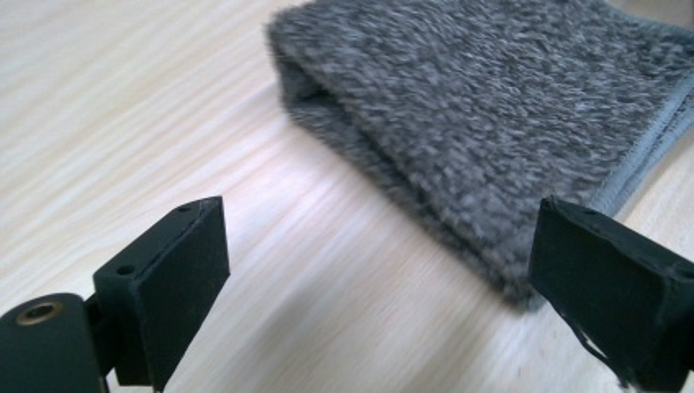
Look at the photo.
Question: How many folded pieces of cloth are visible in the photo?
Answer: There is one folded piece of cloth.

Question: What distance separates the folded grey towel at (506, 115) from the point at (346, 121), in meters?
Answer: I'd say 0.066 m.

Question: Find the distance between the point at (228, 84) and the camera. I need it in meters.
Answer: Somewhere near 0.172 m.

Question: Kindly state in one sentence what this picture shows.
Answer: The picture shows a folded grey fuzzy cloth resting on a pale wood-grain surface, with black gripper jaws in the foreground.

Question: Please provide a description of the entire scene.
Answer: A folded, dark grey fuzzy cloth with a smooth blue-grey edge lies on a light surface with a wood-grain pattern. Black gripper jaws are visible at the lower left and lower right of the view. The rest of the visible surface is clear.

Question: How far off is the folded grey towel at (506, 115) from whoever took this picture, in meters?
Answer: 0.144 m.

